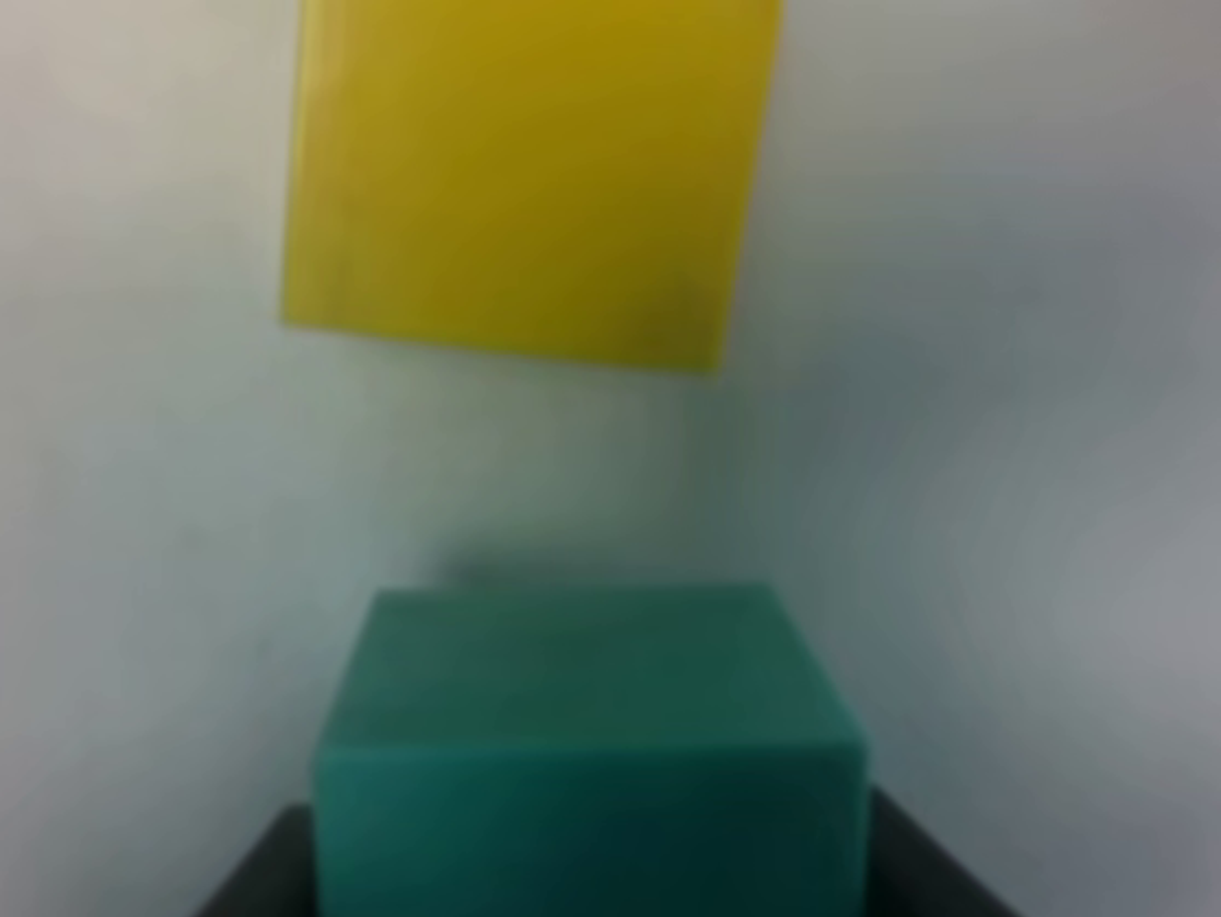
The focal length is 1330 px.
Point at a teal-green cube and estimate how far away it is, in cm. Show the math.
Pixel: (596, 797)
Opposite edges: (318, 818), (867, 818)
Size in pixels = 867 - 318 = 549 px
Actual size ≈ 4.2 cm
Distance = focal length · actual size / size in pixels = 1330 · 4.2 / 549 = 10.2 cm
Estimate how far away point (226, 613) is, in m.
0.154
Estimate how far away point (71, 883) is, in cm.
10.1
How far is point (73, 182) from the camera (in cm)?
14.3
